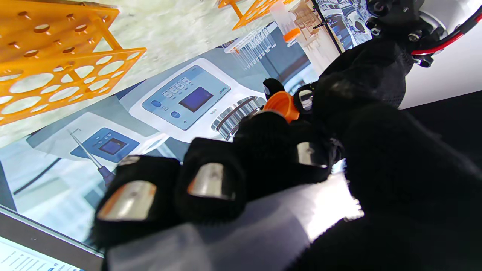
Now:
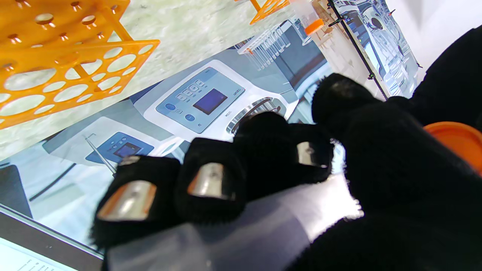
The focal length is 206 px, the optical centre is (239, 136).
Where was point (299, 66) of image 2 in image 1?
[284, 67]
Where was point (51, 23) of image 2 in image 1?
[47, 32]
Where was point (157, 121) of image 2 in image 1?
[143, 118]
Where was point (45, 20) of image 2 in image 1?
[42, 28]
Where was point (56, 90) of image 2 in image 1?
[51, 92]
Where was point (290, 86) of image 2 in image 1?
hidden
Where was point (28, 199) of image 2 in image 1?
[12, 193]
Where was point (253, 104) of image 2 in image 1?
[239, 102]
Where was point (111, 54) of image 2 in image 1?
[102, 61]
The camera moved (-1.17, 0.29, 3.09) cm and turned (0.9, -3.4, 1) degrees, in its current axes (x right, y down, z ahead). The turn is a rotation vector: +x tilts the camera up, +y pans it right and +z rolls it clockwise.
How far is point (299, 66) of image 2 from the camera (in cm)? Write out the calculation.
Match in image 1: (284, 67)
Lens distortion: small
Corrected for the turn = (284, 67) rotated by (-0.9, 3.4, -1) degrees = (296, 69)
Shift in x = 296 - 299 = -3 px, too small to triangulate
Depth by eye ≈ 117.8 cm
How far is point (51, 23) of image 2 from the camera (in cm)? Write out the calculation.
Match in image 1: (47, 32)
Lens distortion: small
Corrected for the turn = (47, 32) rotated by (-0.9, 3.4, -1) degrees = (68, 44)
Shift in y = 44 - 23 = 21 px
Pixels from centre = 44 - 136 = -92 px
Depth = (focal length * move down - pixels from centre * move ahead) / shift = (206 * 0.29 - (-92) * 3.09) / 21 = (59.74 - (-284.28)) / 21 = 344.02 / 21 = 16.4 cm
